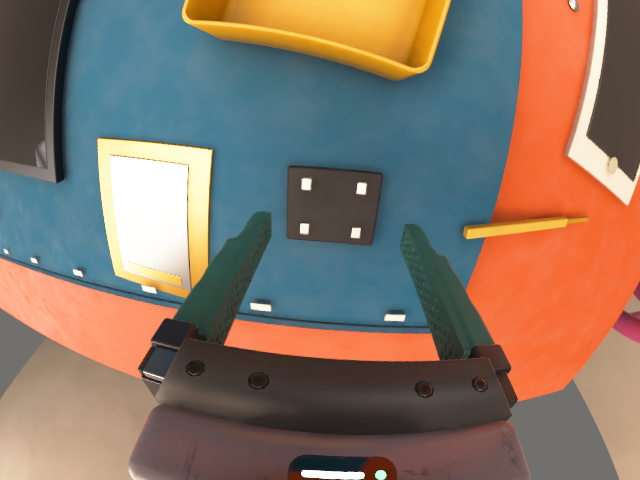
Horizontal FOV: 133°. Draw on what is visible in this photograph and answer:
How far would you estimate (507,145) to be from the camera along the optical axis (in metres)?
0.177

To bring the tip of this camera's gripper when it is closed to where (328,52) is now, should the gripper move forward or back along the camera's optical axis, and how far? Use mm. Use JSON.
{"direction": "back", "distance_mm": 36}

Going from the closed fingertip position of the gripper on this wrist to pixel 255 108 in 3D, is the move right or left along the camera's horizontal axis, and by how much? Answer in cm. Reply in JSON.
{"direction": "left", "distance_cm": 5.7}

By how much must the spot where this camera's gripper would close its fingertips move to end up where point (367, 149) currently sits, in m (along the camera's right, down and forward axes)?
(0.024, -0.059, 0.022)

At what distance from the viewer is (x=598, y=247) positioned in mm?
229

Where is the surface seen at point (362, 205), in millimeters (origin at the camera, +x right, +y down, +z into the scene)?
(32, -26, 204)

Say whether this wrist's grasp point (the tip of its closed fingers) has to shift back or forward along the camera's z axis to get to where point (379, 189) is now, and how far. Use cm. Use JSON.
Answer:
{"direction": "forward", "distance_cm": 3.0}

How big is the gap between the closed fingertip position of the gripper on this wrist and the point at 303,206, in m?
0.049

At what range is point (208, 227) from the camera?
0.224 meters

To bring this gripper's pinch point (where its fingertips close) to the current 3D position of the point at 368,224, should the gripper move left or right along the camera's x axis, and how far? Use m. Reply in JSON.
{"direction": "right", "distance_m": 0.027}

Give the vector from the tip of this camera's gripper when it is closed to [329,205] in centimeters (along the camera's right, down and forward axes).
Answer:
(-0.3, -2.0, 3.8)

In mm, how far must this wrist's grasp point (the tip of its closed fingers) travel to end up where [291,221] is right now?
57

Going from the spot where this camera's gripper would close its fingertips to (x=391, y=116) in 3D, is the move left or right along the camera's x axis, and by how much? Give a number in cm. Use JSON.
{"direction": "right", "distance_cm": 4.0}

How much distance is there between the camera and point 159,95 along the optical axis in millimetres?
173

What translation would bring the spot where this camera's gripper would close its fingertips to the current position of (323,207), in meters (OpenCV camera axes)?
(-0.008, -0.018, 0.039)

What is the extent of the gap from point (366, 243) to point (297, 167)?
0.081 m

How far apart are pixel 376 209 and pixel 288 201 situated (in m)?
0.067

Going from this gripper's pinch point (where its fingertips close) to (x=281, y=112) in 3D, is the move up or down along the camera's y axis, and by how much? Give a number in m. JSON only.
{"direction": "up", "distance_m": 0.084}

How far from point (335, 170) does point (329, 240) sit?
0.057 meters

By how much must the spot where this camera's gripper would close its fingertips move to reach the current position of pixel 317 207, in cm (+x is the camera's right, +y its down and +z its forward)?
(-1.2, -1.8, 3.9)
